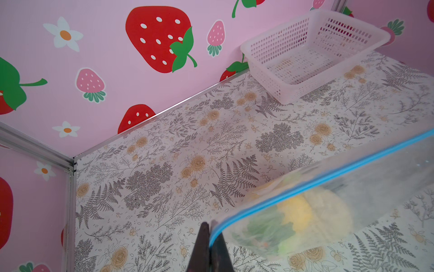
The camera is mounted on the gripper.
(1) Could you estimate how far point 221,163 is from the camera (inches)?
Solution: 17.1
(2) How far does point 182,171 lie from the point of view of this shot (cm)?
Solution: 44.2
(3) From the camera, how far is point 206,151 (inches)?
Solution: 18.2
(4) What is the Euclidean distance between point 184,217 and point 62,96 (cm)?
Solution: 46.1
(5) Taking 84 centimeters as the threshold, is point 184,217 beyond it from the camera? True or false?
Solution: False
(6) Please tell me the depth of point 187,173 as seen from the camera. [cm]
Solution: 43.7
